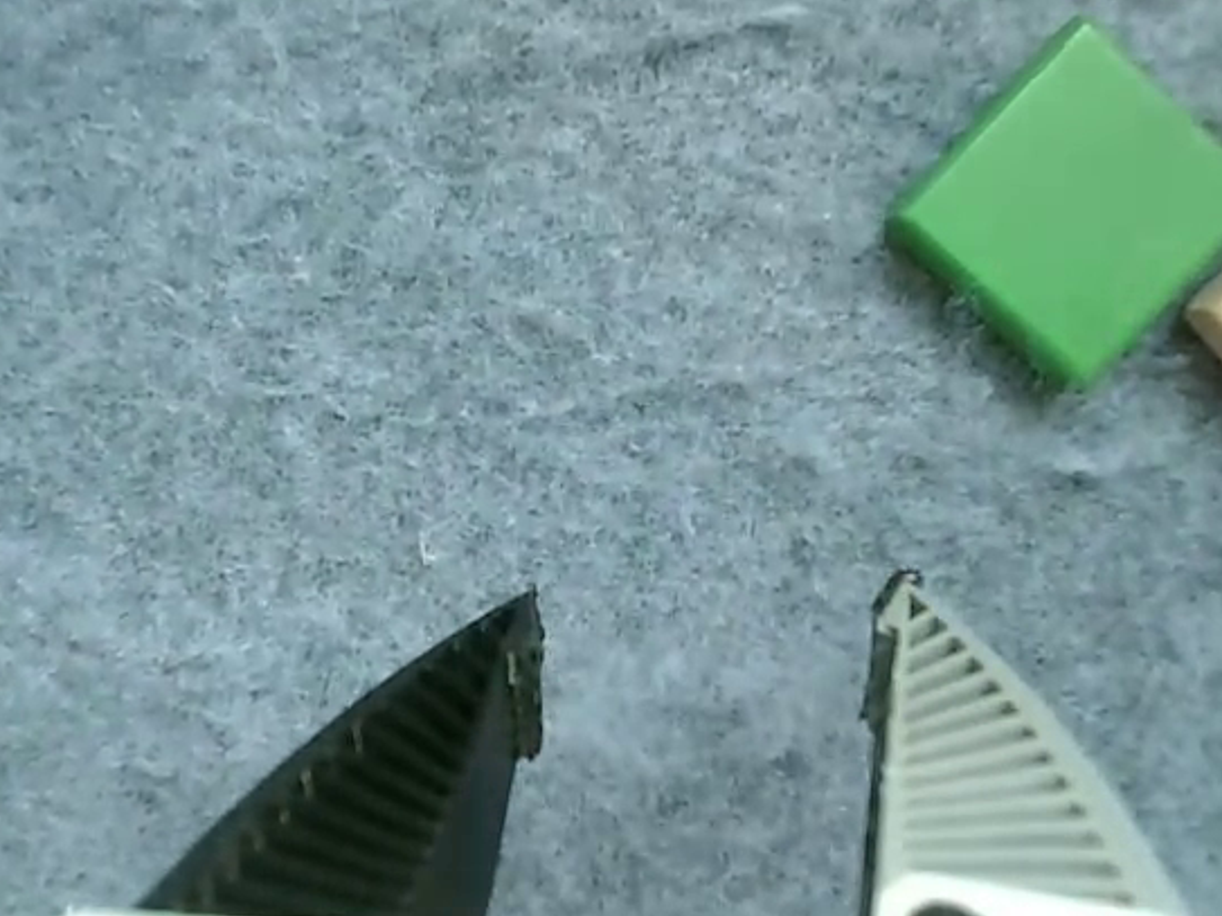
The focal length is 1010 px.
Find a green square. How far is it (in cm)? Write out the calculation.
Location: (1074, 192)
Endpoints: (980, 312), (1175, 107)
Apparent size = √((1175 − 980)² + (312 − 107)²) = 283 px
True size ≈ 3.5 cm
Distance from the camera = focal length × true size / apparent size = 1010 × 3.5 / 283 = 12.5 cm
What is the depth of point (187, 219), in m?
0.148
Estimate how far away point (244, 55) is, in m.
0.144
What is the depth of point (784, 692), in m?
0.152
